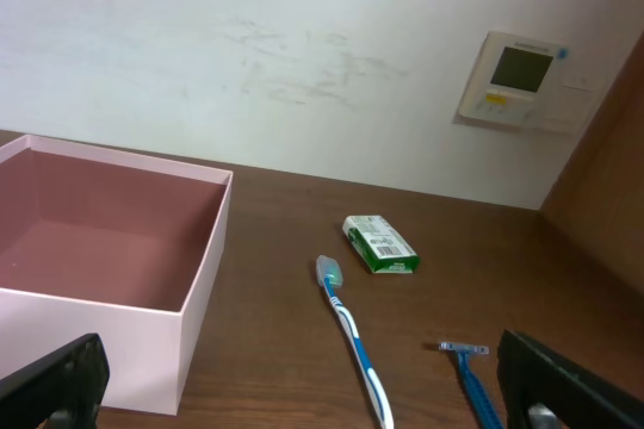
Report the distance the toothbrush @ (328, 269) lies ahead of the fingertips along the gripper's heading.
(1) 52.9 centimeters (2) 26.5 centimeters (3) 13.3 centimeters (4) 6.6 centimeters
2
Which way must you shift to be aligned with the toothbrush @ (328, 269): left or right?
(1) left (2) right
2
